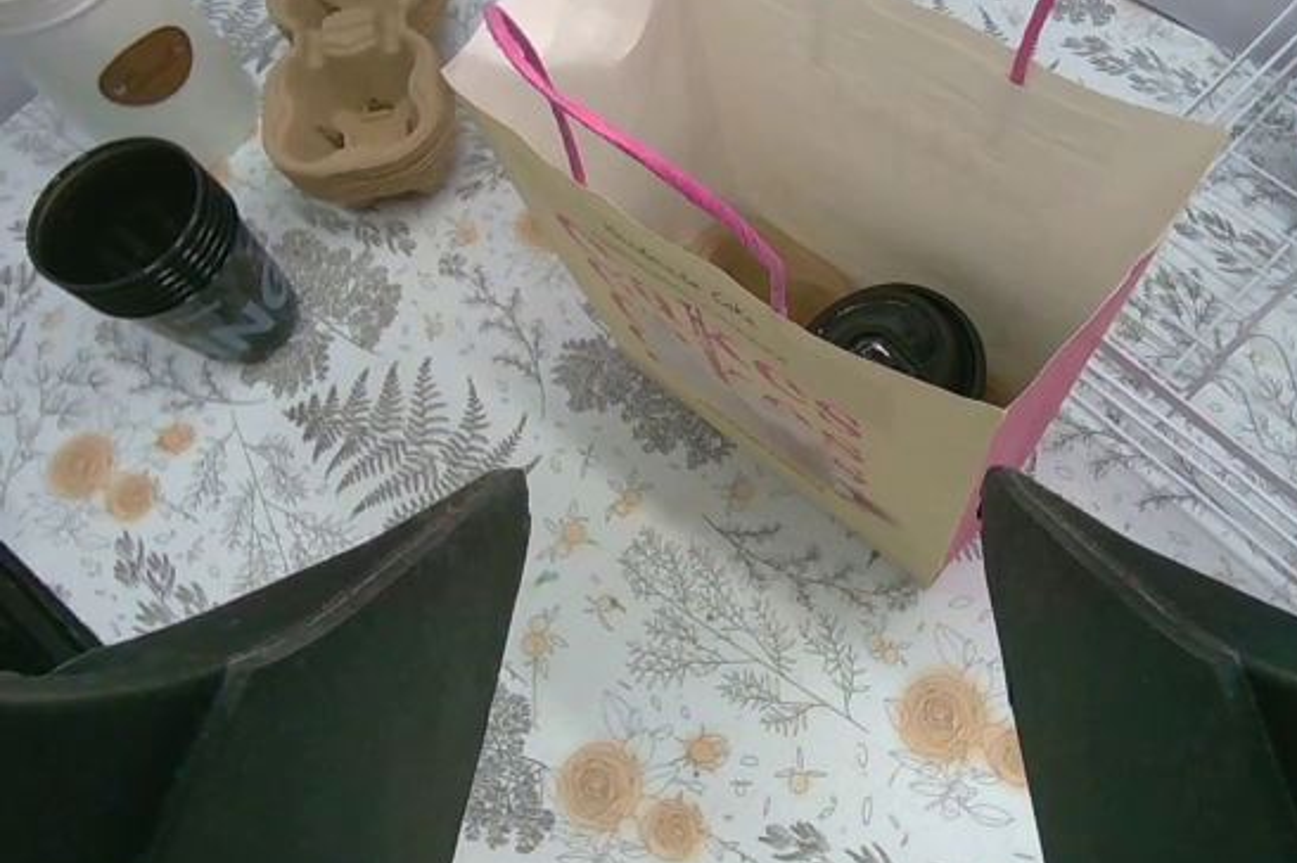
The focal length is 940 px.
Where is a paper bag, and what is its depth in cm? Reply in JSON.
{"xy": [835, 112], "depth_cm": 36.6}
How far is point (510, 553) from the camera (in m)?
0.141
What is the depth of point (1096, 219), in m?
0.313
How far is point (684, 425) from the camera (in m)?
0.528
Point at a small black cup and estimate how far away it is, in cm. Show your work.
Location: (133, 231)
Edges: (132, 318), (216, 183)
Size in pixels = √((216 - 132)² + (318 - 183)²) = 159 px
Real size ≈ 7.9 cm
Distance = focal length · real size / size in pixels = 940 · 7.9 / 159 = 46.7 cm
